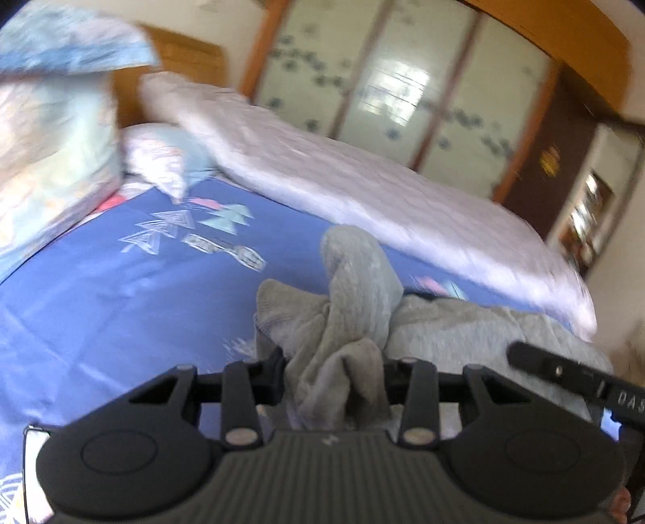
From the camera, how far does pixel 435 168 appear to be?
76.09 inches

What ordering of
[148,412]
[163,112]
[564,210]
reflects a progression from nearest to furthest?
[148,412], [163,112], [564,210]

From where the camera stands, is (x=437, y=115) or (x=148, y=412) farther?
(x=437, y=115)

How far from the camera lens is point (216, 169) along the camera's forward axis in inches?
31.25

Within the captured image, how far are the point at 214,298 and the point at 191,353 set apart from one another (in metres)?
0.110

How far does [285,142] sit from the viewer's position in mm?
1077

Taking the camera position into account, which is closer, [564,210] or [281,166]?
[281,166]

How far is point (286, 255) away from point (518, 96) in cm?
215.3

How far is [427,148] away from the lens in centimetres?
187.2

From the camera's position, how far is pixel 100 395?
0.234 metres

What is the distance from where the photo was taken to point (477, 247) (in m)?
0.841

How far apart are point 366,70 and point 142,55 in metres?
1.712

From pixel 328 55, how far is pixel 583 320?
6.725ft

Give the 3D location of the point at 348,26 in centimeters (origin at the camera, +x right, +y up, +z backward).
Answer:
(12.5, 166.7, -146.7)

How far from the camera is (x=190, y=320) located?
0.375 metres

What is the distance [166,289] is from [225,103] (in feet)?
3.226

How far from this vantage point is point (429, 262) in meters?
0.795

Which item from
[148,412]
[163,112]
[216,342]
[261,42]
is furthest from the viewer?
[261,42]

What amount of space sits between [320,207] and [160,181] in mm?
415

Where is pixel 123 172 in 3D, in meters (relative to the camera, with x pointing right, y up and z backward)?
(-0.531, 0.272, -0.603)

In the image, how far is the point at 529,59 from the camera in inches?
53.64

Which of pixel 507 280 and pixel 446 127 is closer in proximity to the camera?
pixel 507 280

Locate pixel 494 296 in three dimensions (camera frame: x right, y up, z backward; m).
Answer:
(0.485, -0.054, -0.792)
